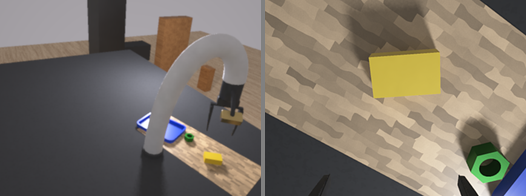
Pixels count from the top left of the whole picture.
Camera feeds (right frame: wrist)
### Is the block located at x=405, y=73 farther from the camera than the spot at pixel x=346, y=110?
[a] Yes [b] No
b

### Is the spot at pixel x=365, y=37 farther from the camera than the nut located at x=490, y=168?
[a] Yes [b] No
b

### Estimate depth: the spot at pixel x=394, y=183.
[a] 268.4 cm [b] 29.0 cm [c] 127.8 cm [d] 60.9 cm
b

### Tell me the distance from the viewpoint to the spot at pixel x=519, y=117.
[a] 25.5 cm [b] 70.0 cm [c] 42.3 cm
a

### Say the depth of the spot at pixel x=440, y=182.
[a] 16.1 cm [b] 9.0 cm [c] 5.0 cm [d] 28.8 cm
d

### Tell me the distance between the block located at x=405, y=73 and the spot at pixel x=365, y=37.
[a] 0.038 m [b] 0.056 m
b

